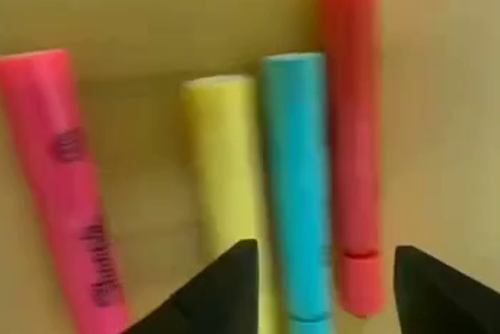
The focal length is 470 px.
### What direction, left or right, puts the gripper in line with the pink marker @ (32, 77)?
left

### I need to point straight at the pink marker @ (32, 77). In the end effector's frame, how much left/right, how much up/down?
left by 72 millimetres, then up by 41 millimetres

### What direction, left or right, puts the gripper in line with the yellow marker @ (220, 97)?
left

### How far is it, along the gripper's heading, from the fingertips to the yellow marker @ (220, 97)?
35 millimetres

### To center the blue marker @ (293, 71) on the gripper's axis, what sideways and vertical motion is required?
left by 9 millimetres, then up by 39 millimetres

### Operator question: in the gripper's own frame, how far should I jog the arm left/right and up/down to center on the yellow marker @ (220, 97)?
left by 30 millimetres, then up by 33 millimetres

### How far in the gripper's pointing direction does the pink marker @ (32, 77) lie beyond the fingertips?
17 millimetres

